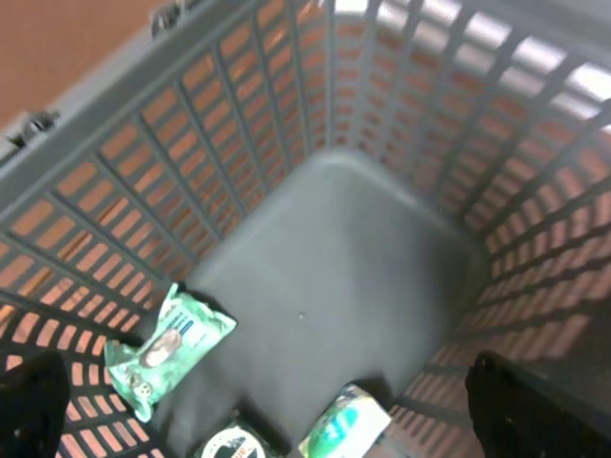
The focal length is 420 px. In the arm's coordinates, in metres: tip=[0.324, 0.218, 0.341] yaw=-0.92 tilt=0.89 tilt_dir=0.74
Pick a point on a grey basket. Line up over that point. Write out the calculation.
Grey basket: pixel (457, 234)
Where the gripper would land: (301, 408)
Error right in the picture ≈ 0.163 m
Error up in the picture ≈ 0.161 m
Picture right, in the arm's axes = (cos(yaw), sin(yaw)) = (cos(-0.92), sin(-0.92)) = (0.606, -0.796)
Picture up, in the arm's axes = (-sin(yaw), cos(yaw)) = (0.796, 0.606)
Move = error right × picture right + error up × picture up = 0.163 × (0.606, -0.796) + 0.161 × (0.796, 0.606) = (0.227, -0.032) m
Target = tip + move = (0.324, 0.218) + (0.227, -0.032) = (0.551, 0.186) m
Length of the move = √(0.227² + (-0.032)²) = 0.229 m
Lined up already (within 0.02 m)? 0.229 ≥ 0.02, so no
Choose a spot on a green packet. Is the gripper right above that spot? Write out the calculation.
Green packet: pixel (149, 368)
Where the gripper would land: (301, 408)
Error right in the picture ≈ -0.139 m
Error up in the picture ≈ 0.033 m
Picture right, in the arm's axes = (cos(yaw), sin(yaw)) = (cos(-0.92), sin(-0.92)) = (0.606, -0.796)
Picture up, in the arm's axes = (-sin(yaw), cos(yaw)) = (0.796, 0.606)
Move = error right × picture right + error up × picture up = -0.139 × (0.606, -0.796) + 0.033 × (0.796, 0.606) = (-0.058, 0.131) m
Target = tip + move = (0.324, 0.218) + (-0.058, 0.131) = (0.266, 0.349) m
Length of the move = √((-0.058)² + 0.131²) = 0.143 m
Lined up (within 0.02 m)? 0.143 ≥ 0.02, so no
